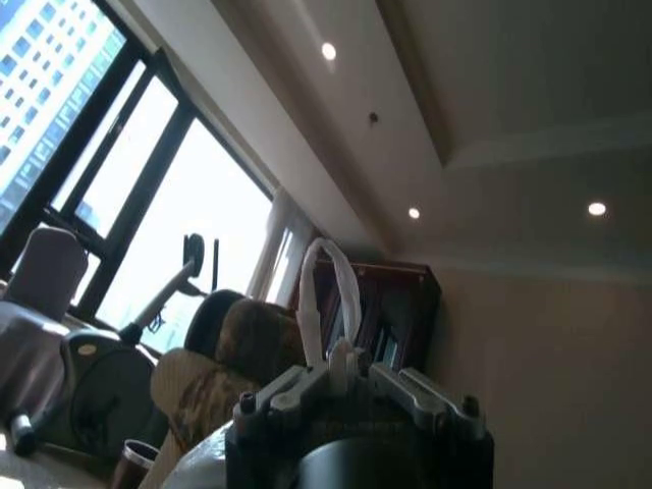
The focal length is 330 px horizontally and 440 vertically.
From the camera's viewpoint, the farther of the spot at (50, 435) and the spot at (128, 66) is the spot at (128, 66).
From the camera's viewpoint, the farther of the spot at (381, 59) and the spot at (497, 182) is the spot at (497, 182).
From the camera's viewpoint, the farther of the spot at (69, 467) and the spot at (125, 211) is the spot at (125, 211).
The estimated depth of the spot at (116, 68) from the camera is 2.86 meters.
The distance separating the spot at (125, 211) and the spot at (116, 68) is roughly 0.93 meters.
